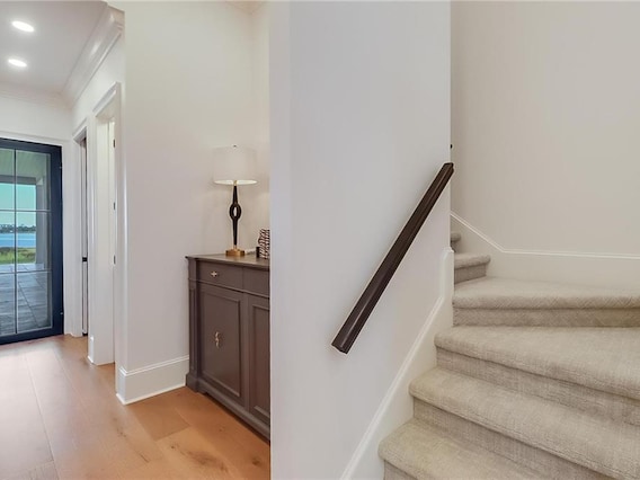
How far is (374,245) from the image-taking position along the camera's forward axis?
4.77 ft

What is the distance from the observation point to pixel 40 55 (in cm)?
323

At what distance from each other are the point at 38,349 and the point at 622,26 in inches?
212

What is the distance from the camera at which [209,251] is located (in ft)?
9.16

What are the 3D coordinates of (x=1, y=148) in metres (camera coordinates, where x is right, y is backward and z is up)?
(-3.39, -3.77, 0.98)

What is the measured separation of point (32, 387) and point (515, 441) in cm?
324

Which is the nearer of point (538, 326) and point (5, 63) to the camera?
point (538, 326)

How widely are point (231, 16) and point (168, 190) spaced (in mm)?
1562

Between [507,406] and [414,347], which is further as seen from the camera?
[414,347]

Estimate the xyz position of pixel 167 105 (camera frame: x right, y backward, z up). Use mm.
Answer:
(-1115, -2568, 986)

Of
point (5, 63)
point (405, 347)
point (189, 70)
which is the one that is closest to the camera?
point (405, 347)

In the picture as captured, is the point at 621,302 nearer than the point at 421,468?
No

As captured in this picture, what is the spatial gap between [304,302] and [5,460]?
1869 mm

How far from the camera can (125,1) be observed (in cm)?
236

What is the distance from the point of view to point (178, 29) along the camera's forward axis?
8.58ft

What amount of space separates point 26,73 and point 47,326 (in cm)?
271

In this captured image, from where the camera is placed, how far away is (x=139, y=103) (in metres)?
2.44

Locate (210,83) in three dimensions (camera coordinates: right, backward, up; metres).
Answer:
(-0.87, -2.79, 1.24)

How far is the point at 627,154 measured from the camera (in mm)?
1975

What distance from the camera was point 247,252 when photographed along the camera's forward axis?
2846 mm

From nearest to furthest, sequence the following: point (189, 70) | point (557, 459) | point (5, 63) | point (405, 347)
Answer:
point (557, 459) → point (405, 347) → point (189, 70) → point (5, 63)

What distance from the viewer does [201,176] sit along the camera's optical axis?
2.74 m

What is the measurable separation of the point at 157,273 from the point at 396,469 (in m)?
1.99
